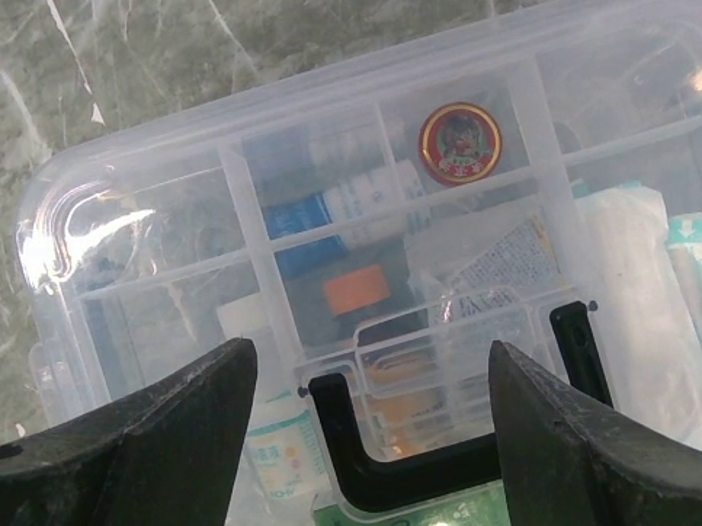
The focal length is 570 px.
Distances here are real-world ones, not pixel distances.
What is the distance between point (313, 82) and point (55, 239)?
0.083m

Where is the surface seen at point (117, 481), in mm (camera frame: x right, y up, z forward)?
(-31, -29, 77)

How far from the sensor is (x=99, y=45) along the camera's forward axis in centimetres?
29.5

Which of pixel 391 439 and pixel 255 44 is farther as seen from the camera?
pixel 255 44

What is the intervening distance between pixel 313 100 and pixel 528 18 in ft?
0.213

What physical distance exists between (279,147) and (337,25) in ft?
0.503

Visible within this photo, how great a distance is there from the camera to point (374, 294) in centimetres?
16.5

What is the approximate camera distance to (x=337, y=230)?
0.545 ft

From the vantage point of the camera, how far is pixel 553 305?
0.154m

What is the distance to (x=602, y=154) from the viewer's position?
162mm

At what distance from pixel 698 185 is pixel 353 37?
0.611 ft

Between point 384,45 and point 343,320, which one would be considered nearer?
point 343,320

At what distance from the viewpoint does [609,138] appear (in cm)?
16.1

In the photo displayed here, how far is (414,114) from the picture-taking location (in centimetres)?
16.4

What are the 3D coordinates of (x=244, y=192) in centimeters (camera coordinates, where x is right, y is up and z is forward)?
(-2.9, 2.0, 16.3)

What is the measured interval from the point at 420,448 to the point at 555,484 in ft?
0.233

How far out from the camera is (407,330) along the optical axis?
0.160m

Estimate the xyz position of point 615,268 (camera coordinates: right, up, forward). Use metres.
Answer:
(0.076, -0.001, 0.158)

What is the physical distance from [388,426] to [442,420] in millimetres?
15

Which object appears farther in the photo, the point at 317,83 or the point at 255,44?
the point at 255,44

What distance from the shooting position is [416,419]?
155mm
